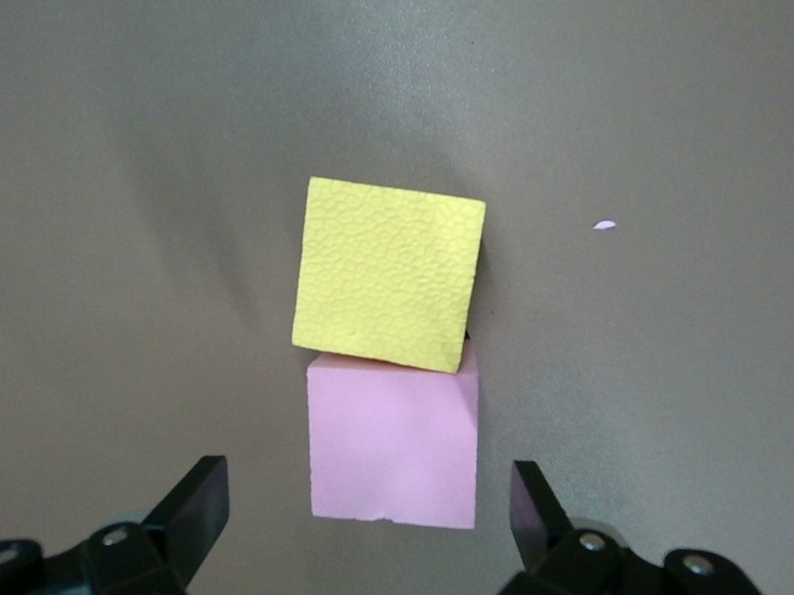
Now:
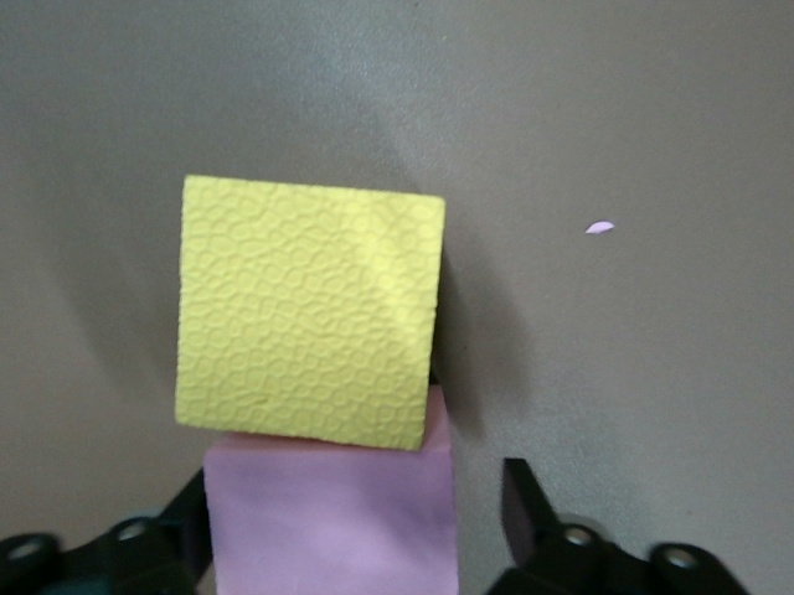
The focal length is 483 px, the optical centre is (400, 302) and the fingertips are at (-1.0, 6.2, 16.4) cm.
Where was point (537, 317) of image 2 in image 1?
[550, 292]
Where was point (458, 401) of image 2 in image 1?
[484, 352]
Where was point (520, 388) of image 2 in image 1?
[532, 346]
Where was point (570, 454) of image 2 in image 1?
[568, 400]
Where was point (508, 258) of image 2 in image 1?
[530, 245]
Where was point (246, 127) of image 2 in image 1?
[335, 132]
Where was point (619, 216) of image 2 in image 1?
[620, 217]
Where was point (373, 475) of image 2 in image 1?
[423, 390]
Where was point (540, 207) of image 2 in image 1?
[558, 207]
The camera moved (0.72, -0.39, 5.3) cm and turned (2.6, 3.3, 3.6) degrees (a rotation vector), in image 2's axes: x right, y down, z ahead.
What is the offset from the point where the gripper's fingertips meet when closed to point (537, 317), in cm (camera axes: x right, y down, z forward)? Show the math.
In image 1: (550, 292)
Lens distortion: small
Corrected for the turn = (550, 292) rotated by (-2.6, -3.3, -3.6) degrees = (520, 306)
Parallax in x = 520 - 537 = -17 px
Pixels from centre = 520 - 400 = 120 px
Depth = (focal length * move right - pixels from centre * move ahead) / parallax = (483 * 0.72 - 120 * 5.3) / (-17) = (347.76 - 636) / (-17) = -288.24 / (-17) = 17.0 cm
Right of the camera = (x - centre x) * depth / focal length = (537 - 400) * 17.0 / 483 = 4.8 cm
Down from the camera = (y - centre y) * depth / focal length = (317 - 302) * 17.0 / 483 = 0.5 cm
From the fingertips = (right, down, depth) - fingertips = (4.8, 0.5, 17.0) - (-1.0, 6.2, 16.4) = (5.8, -5.7, 0.6) cm
Between the fingers? no
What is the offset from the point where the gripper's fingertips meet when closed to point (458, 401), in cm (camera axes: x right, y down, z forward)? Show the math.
In image 1: (484, 352)
Lens distortion: small
Corrected for the turn = (484, 352) rotated by (-2.6, -3.3, -3.6) degrees = (460, 369)
Parallax in y = 369 - 401 = -32 px
Pixels from centre = 369 - 302 = 67 px
Depth = (focal length * move down - pixels from centre * move ahead) / parallax = (483 * (-0.39) - 67 * 5.3) / (-32) = (-188.37 - 355.1) / (-32) = -543.47 / (-32) = 17.0 cm
Right of the camera = (x - centre x) * depth / focal length = (458 - 400) * 17.0 / 483 = 2.0 cm
Down from the camera = (y - centre y) * depth / focal length = (401 - 302) * 17.0 / 483 = 3.5 cm
From the fingertips = (right, down, depth) - fingertips = (2.0, 3.5, 17.0) - (-1.0, 6.2, 16.4) = (3.0, -2.7, 0.6) cm
Between the fingers? no
